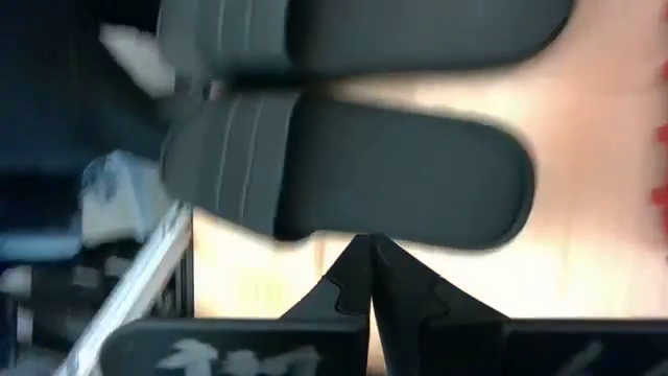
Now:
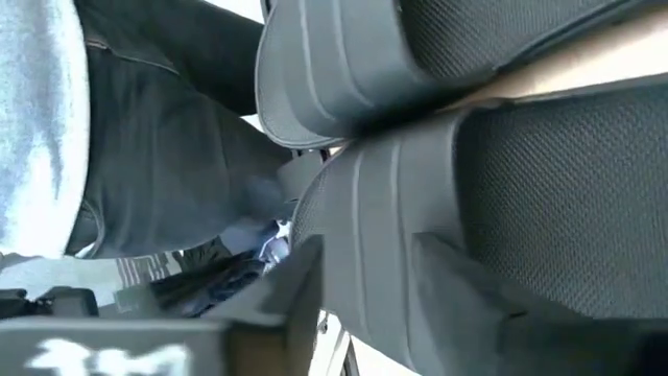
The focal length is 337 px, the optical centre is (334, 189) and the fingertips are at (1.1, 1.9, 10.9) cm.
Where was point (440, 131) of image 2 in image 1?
[287, 104]
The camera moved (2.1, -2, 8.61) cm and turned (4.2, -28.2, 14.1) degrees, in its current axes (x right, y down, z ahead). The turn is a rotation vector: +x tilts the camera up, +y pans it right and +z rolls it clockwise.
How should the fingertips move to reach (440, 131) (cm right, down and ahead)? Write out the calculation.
Same point in image 1: (287, 104)
Lens distortion: small, but the shift is too small to rely on once the turn is undone
Depth by eye ≈ 11.0 cm
Right of the camera = (x − centre x) × depth ÷ focal length = (440 − 334) × 11.0 ÷ 337 = 3.5 cm
Down from the camera = (y − centre y) × depth ÷ focal length = (131 − 189) × 11.0 ÷ 337 = -1.9 cm
Offset = (right, down, depth) − fingertips = (3.5, -1.9, 11.0) − (1.1, 1.9, 10.9) = (2.4, -3.8, 0.1) cm
If I closed now, would that point be between the fingertips? no
